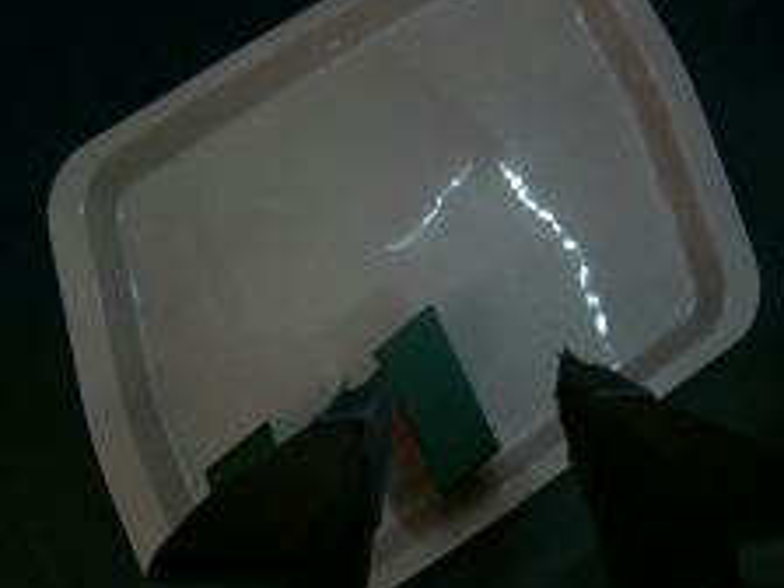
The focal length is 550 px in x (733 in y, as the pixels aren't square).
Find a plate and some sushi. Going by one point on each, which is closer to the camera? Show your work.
Plate: pixel (246, 176), depth ≈ 19.6 cm
Sushi: pixel (435, 404), depth ≈ 15.1 cm
Comparison: 15.1 < 19.6
Closer to the camera: sushi
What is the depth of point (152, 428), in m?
0.178
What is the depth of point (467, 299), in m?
0.191
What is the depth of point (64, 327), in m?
0.187
